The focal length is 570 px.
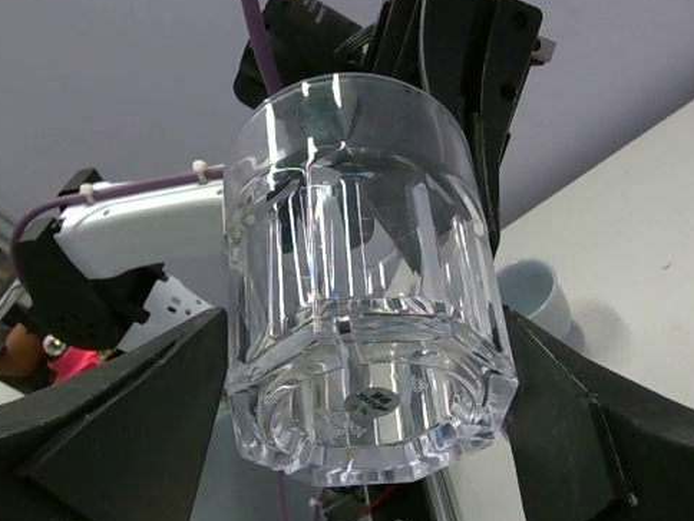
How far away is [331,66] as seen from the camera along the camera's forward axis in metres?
0.297

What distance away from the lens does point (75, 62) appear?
0.639m

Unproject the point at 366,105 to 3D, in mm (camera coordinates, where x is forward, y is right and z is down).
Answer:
(156, 5, -43)

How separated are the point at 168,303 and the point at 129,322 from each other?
0.038m

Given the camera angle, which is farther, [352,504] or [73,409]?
[352,504]

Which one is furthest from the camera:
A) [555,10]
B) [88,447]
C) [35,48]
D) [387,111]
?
[555,10]

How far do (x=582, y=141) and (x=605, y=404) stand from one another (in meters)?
0.780

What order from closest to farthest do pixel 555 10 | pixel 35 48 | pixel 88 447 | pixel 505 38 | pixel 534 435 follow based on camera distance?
pixel 88 447 < pixel 534 435 < pixel 505 38 < pixel 35 48 < pixel 555 10

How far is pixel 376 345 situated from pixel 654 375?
1.641 feet

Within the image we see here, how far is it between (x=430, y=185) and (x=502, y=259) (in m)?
0.644

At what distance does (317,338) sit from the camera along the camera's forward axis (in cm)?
11.5

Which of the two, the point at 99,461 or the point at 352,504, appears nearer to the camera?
the point at 99,461

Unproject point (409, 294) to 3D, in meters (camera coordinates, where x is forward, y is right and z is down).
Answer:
(0.121, 0.014, 0.007)

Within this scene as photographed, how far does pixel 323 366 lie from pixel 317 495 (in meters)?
0.625

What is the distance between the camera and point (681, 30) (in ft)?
2.321

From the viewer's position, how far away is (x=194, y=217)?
396 millimetres

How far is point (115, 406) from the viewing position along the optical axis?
92mm

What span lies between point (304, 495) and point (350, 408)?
64.2 cm

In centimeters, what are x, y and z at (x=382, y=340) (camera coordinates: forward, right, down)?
(11.4, 0.7, 1.6)

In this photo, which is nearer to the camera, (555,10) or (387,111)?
(387,111)

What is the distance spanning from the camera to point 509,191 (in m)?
0.809

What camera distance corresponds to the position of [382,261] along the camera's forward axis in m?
0.128

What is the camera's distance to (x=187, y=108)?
0.682 metres
